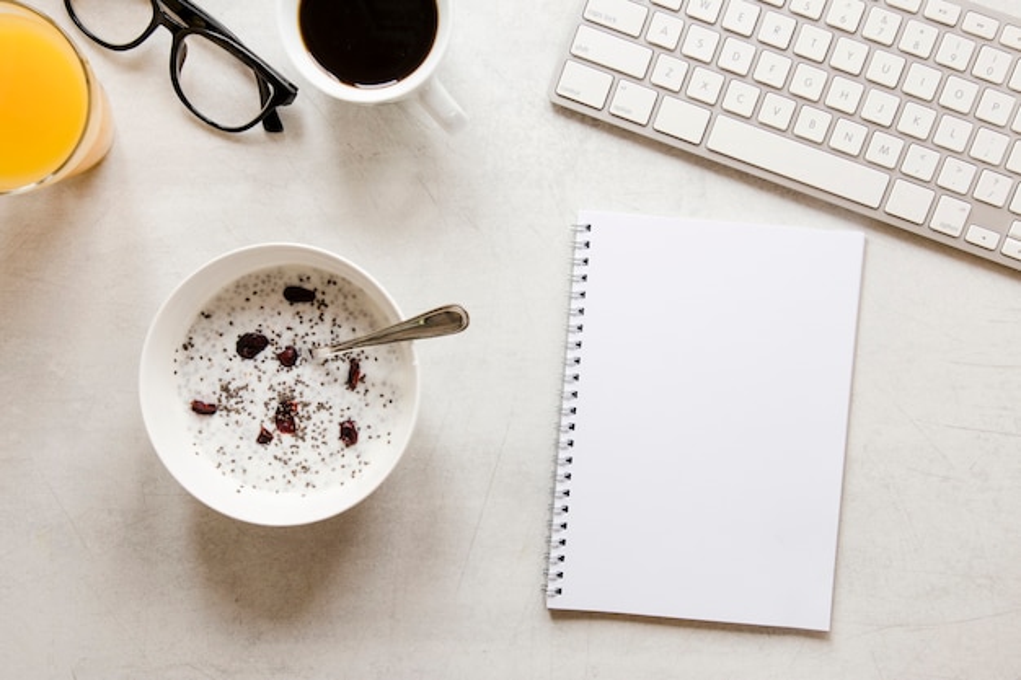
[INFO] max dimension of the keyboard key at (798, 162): 3.7 in
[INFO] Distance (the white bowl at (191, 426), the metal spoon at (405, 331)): 5.1 in
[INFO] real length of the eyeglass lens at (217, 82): 2.1 in
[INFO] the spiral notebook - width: 5.8 in
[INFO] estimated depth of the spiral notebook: 29.7 in
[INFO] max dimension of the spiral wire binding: 7.6 in
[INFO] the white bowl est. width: 5.5 in
